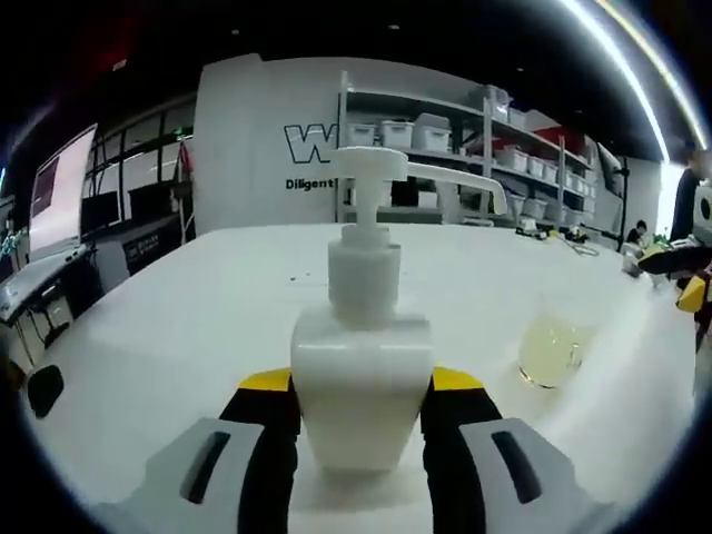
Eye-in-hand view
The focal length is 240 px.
What is the depth value of the white table @ [200, 323]?
About 11.1 inches from the camera.
Estimate, in the real 3D scene, the distance from the white pump bottle @ [362, 367] to the white table @ [200, 323].
Straight line: 12.2 inches.
please estimate depth for the white pump bottle @ [362, 367]
Roughly 3.3 inches from the viewpoint.
Estimate how far from the lens pixel [240, 130] is.
I'd estimate 82.1 inches.
How far is pixel [288, 220] away from pixel [324, 96]?
Approximately 61.8 inches.
I'd like the distance from the camera to pixel [352, 427].
3.9 inches from the camera.
